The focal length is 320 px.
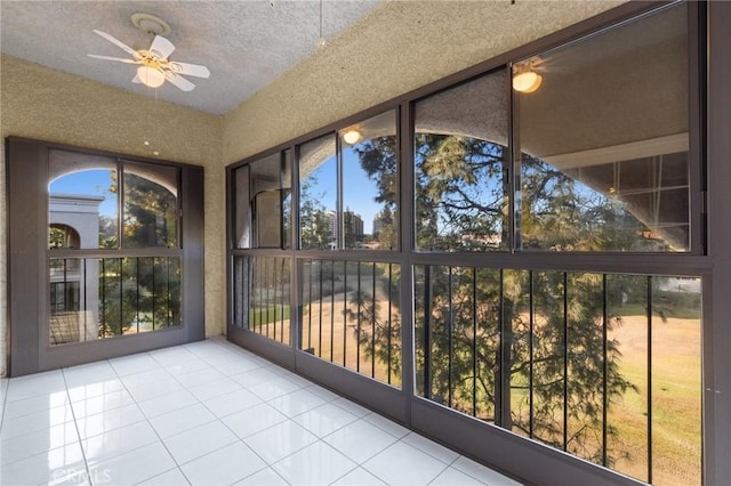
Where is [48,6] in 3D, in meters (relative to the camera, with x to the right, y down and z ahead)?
(-2.47, -1.84, 2.46)

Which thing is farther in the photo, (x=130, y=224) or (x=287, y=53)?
(x=130, y=224)

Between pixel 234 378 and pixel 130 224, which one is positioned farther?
pixel 130 224

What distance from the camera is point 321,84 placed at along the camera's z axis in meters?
2.98

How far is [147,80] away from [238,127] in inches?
58.8

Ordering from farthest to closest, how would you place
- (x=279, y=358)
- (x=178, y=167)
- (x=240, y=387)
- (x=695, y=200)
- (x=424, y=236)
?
(x=178, y=167), (x=279, y=358), (x=240, y=387), (x=424, y=236), (x=695, y=200)

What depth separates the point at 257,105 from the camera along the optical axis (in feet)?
12.8

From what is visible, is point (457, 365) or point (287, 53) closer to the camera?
point (457, 365)

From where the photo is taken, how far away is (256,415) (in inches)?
95.0

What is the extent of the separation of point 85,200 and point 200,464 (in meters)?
3.31

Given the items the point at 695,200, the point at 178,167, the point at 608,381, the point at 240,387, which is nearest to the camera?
the point at 695,200

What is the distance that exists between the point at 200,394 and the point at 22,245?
243 centimetres

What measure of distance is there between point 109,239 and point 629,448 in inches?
196

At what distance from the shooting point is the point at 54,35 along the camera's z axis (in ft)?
9.27

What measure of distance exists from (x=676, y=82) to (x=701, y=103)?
14 cm

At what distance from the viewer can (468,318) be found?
2.18 m

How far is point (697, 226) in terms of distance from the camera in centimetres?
128

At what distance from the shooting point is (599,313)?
1.68m

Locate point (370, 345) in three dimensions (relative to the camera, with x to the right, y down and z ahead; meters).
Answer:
(0.05, 0.92, 2.85)

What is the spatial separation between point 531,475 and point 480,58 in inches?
93.6

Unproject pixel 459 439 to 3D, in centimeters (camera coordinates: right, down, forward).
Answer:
(59, 123, 198)

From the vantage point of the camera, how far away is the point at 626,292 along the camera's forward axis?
159 cm

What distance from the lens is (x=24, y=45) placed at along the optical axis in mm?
2957
